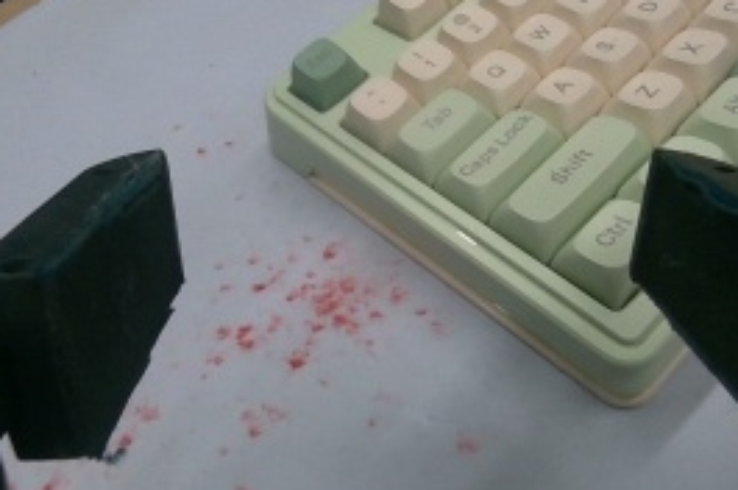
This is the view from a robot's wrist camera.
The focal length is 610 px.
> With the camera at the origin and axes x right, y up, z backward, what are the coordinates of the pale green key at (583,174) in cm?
4.8, 1.2, -14.1
